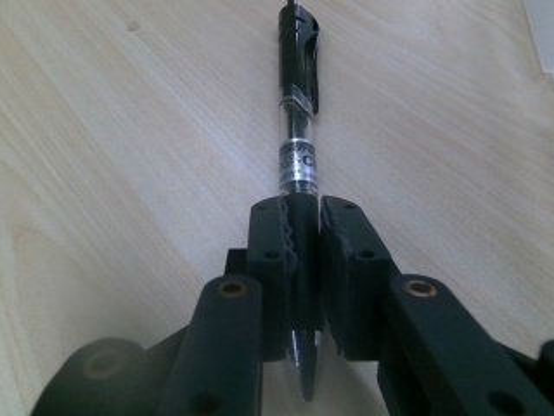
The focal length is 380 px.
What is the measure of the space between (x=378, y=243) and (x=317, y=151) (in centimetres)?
5.7

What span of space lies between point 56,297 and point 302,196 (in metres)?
0.081

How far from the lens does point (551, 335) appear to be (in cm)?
10.1

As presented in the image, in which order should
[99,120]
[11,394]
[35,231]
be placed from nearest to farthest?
[11,394] < [35,231] < [99,120]

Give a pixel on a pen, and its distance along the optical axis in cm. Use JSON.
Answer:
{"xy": [298, 113], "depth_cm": 12.3}

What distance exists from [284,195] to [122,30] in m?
0.124

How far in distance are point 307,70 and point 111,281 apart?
0.098 m

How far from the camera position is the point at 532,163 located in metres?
0.124

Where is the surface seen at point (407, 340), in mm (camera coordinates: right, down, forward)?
(21, 21, 61)

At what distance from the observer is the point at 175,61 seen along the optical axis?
15.6 centimetres

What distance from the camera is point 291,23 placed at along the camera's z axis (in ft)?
0.470

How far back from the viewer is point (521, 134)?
0.425 ft

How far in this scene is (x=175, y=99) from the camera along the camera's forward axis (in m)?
0.146

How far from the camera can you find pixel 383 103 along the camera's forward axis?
13.9 cm

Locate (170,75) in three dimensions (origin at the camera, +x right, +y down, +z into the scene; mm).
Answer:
(-43, -54, 152)

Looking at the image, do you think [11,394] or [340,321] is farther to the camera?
[11,394]

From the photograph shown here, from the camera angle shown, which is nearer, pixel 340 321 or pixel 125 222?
pixel 340 321

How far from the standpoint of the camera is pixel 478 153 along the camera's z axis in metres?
0.127
